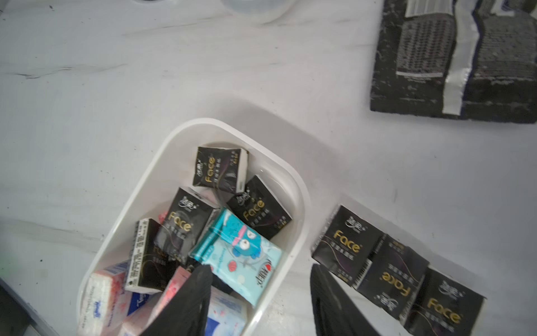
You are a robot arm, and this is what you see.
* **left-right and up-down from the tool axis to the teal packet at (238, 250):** Left by 2.4 cm and down by 5.4 cm.
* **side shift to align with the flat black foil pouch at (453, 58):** Right by 20.8 cm.
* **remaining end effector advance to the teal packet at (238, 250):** 6.2 cm.
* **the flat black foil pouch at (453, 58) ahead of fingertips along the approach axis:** 17.3 cm.
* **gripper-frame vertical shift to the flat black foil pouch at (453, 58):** Up by 9.7 cm.
